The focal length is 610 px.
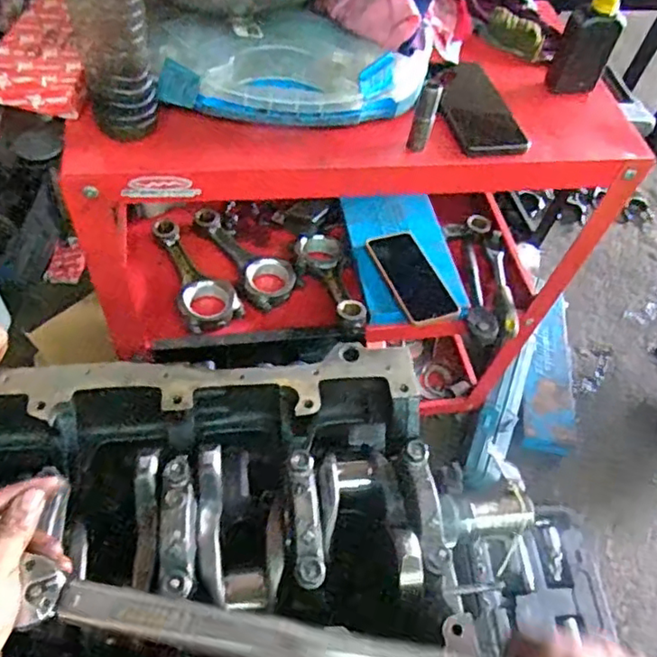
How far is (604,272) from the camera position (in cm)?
159.3

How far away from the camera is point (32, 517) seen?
0.410 m

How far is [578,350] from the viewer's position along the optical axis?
1421 mm

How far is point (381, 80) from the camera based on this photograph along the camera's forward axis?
0.616 meters

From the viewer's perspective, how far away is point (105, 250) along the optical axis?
2.097 ft

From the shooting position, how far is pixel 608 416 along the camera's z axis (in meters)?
1.315

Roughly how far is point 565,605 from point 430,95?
0.889m

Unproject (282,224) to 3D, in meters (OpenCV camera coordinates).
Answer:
(-0.079, -0.178, 1.031)

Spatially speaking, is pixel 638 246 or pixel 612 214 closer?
pixel 612 214

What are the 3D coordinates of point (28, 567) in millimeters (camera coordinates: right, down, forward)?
(-196, 156, 396)

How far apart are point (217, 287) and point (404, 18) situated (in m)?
0.459

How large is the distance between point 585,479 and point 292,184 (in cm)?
92.6

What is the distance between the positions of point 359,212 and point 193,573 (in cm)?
65.6

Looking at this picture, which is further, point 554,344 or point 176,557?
point 554,344

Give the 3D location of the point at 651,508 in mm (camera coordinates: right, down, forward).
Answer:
(653, 364, 1224)

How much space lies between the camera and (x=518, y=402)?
1.211 meters

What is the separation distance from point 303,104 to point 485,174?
0.232 metres

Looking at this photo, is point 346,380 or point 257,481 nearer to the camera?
point 346,380

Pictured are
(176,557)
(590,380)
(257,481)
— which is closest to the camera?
(176,557)

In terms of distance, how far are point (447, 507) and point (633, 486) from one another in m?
0.886

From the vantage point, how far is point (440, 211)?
110.3cm

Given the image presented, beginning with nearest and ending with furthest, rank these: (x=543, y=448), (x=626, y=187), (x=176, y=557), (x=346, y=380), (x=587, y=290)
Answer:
(x=176, y=557)
(x=346, y=380)
(x=626, y=187)
(x=543, y=448)
(x=587, y=290)

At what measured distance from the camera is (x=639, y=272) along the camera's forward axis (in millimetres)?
1602
